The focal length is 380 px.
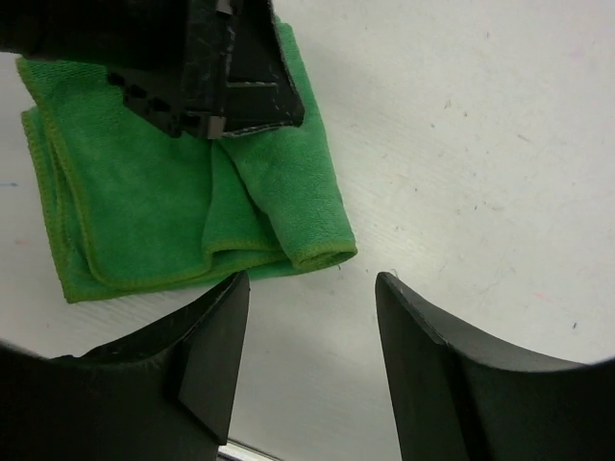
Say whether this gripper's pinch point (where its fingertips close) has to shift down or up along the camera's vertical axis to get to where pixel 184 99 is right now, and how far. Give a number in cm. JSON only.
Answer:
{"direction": "up", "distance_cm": 6.7}

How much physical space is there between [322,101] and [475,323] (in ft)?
0.615

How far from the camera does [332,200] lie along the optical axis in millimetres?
208

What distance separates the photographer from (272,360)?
9.57 inches

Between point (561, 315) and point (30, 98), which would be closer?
point (30, 98)

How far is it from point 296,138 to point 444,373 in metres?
0.167

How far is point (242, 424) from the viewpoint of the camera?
0.780ft

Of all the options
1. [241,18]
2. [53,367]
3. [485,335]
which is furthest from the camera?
[241,18]

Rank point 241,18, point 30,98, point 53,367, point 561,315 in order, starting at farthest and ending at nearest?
point 561,315 > point 30,98 > point 241,18 > point 53,367

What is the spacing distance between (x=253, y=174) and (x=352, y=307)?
0.110 meters

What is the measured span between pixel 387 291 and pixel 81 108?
0.670 ft

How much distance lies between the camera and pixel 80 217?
20.9 centimetres

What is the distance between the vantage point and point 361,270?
0.255 metres

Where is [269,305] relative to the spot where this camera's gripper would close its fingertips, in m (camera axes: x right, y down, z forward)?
(-0.028, 0.027, 0.096)

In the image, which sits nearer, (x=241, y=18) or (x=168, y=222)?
(x=241, y=18)

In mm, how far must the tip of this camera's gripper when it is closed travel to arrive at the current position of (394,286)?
38

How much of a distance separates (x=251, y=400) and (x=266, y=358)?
2.7 cm

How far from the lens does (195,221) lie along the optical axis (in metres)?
0.222

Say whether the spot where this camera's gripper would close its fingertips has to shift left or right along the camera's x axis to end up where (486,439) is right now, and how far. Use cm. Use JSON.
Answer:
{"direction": "right", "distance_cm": 2.9}

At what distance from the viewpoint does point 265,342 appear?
9.58 inches

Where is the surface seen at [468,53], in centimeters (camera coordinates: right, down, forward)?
(11.4, -13.6, 27.8)

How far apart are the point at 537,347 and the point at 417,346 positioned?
9.09 inches

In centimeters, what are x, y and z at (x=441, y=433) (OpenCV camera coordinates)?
(2.5, 3.9, 7.4)

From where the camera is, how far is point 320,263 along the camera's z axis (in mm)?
223

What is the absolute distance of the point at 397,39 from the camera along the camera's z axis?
0.889ft

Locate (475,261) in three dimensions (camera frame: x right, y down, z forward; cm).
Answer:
(11.3, 1.8, 26.7)

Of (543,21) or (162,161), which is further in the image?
(543,21)
